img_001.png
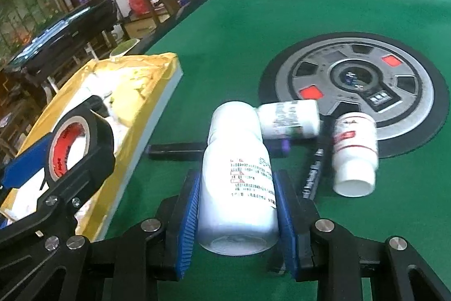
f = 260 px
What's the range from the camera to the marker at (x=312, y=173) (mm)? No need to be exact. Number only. 186
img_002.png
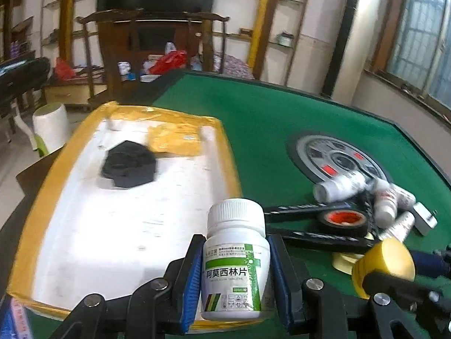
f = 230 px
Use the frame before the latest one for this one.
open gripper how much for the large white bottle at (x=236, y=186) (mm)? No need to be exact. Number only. 32
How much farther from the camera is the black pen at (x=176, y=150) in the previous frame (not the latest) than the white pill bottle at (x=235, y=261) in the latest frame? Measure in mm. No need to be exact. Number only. 154
